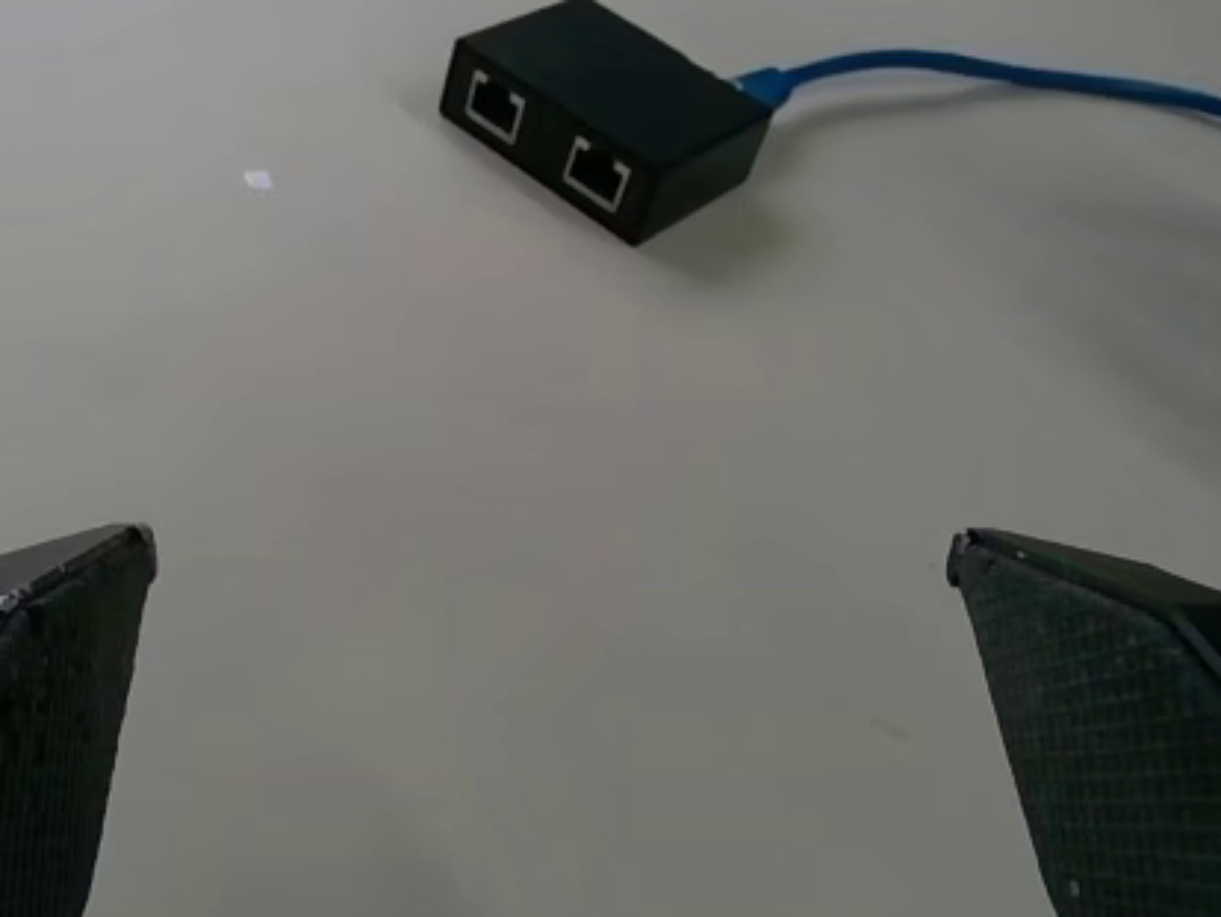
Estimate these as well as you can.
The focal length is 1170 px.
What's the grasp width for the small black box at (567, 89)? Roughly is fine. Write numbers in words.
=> Six centimetres
